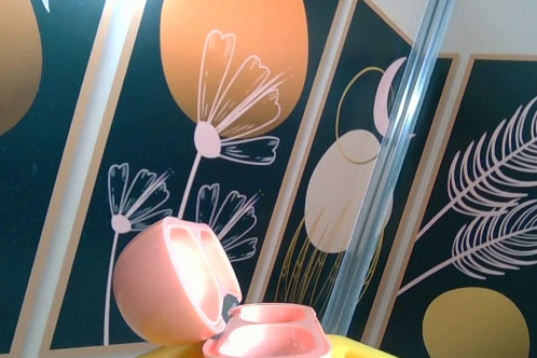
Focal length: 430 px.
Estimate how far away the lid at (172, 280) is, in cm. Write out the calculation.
Physical size ≈ 2.2 cm
Endpoints: (147, 230), (202, 340)
Size in pixels = √((202 − 147)² + (340 − 230)²) = 123 px
Depth = focal length × physical size ÷ size in pixels = 430 × 2.2 ÷ 123 = 7.7 cm
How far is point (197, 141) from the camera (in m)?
0.574
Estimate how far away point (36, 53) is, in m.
0.418
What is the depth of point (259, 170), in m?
0.666
